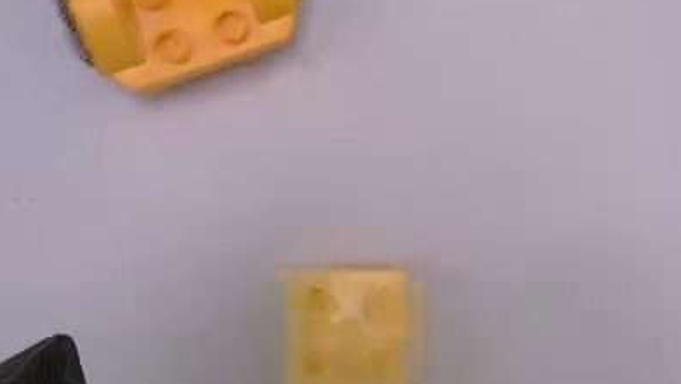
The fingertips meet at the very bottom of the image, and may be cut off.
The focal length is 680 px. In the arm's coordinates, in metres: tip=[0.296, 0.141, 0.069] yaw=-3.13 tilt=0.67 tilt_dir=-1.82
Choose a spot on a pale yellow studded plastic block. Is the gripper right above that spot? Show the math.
Pale yellow studded plastic block: at (353, 318)
Spot straight below the gripper: (356, 317)
Error right in the image ≈ -0.001 m
Error up in the image ≈ 0.000 m
Image right, in the arm's axes = (cos(yaw), sin(yaw)) = (cos(-3.13), sin(-3.13)) = (-1.000, -0.012)
Image up, in the arm's axes = (-sin(yaw), cos(yaw)) = (0.012, -1.000)
Move = error right × image right + error up × image up = -0.001 × (-1.000, -0.012) + 0.000 × (0.012, -1.000) = (0.001, 0.000) m
Goal = tip + move = (0.296, 0.141) + (0.001, 0.000) = (0.297, 0.141) m
Length of the move = √(0.001² + 0.000²) = 0.001 m
Lined up (within 0.02 m)? 0.001 < 0.02, so yes
